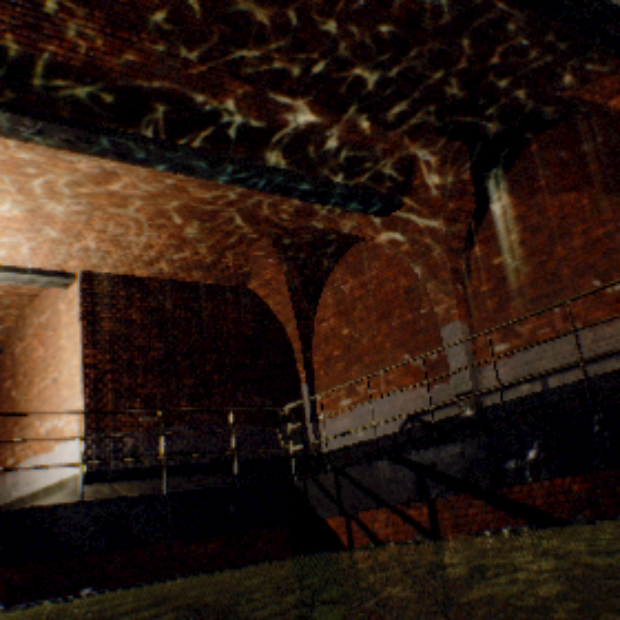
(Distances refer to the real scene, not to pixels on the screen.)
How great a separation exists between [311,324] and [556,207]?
6661 mm

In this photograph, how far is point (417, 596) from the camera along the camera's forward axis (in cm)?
985

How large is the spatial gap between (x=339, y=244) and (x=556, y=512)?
8.15 metres

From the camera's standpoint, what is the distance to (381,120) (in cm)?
1038

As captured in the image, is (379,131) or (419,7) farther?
(379,131)

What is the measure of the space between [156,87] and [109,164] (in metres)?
1.96

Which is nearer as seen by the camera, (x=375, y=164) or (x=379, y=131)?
(x=379, y=131)

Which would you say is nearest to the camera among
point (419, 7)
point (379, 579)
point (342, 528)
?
point (419, 7)

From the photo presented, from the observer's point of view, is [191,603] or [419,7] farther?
[191,603]

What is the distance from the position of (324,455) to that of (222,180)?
7.00 metres

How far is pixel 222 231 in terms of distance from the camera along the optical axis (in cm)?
1364

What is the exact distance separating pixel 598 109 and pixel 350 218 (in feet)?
15.7

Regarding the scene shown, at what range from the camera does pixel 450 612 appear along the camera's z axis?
934cm

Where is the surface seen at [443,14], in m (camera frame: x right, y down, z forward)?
(1.60, -3.45, 8.11)

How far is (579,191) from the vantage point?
1069 cm

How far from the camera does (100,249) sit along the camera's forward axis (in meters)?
13.4

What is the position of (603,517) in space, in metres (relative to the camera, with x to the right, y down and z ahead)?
(3.28, 2.29, 7.63)

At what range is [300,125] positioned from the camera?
33.1 ft

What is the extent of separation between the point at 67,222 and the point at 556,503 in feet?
29.7

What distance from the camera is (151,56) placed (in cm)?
847

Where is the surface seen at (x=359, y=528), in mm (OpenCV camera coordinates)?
(826, 3356, 10939)

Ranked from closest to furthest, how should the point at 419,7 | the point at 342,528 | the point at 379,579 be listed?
the point at 419,7 < the point at 379,579 < the point at 342,528

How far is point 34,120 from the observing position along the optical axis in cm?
877
